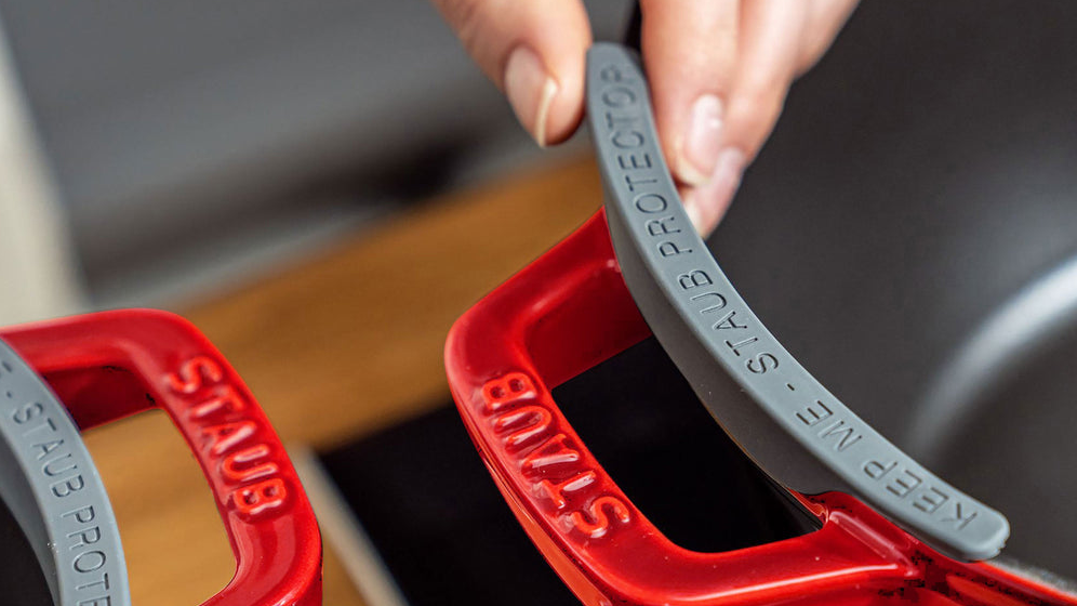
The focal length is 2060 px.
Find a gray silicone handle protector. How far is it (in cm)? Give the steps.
Pixel: (742, 343)
Opposite edges: (586, 58), (956, 557)
Apparent size = √((956 − 586)² + (557 − 58)²) = 621 px
Real size ≈ 9.0 cm
Depth = focal length × real size ÷ apparent size = 2060 × 9.0 ÷ 621 = 29.9 cm
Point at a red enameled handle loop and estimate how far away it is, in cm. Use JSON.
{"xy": [617, 543], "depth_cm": 30.4}
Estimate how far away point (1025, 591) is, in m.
0.284
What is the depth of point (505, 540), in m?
0.430
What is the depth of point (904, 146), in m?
0.456
